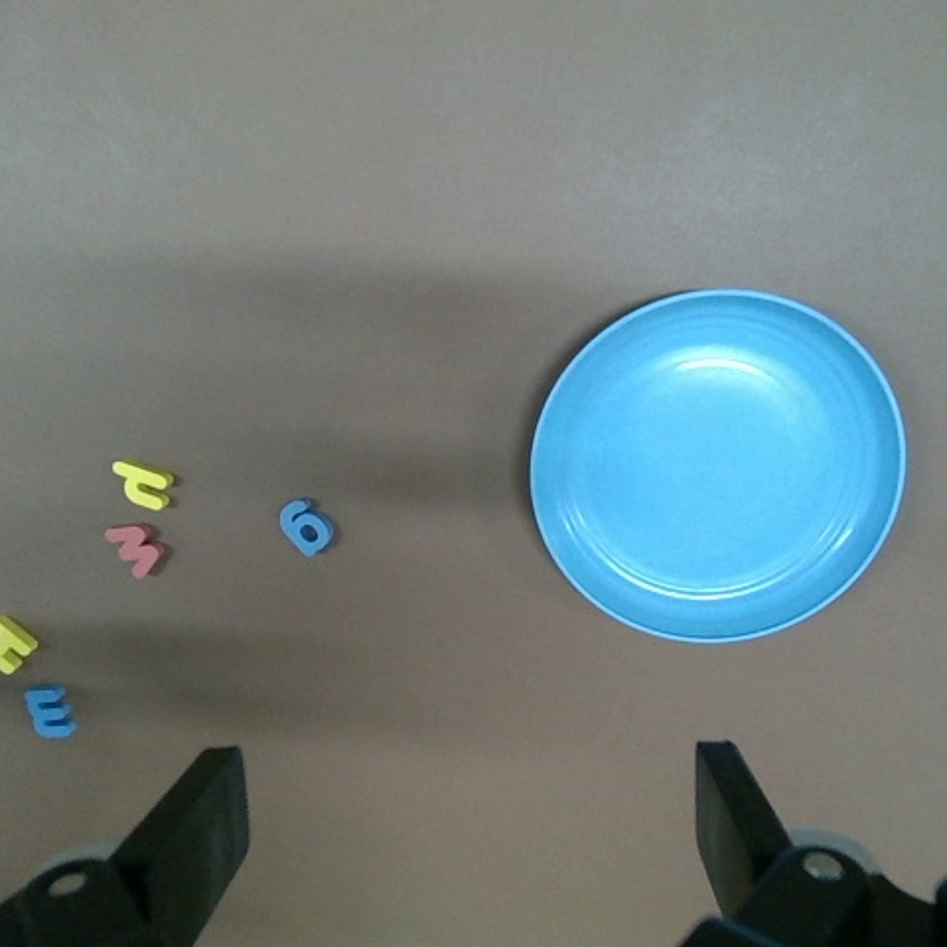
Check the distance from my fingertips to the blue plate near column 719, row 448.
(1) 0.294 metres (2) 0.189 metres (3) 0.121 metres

(1)

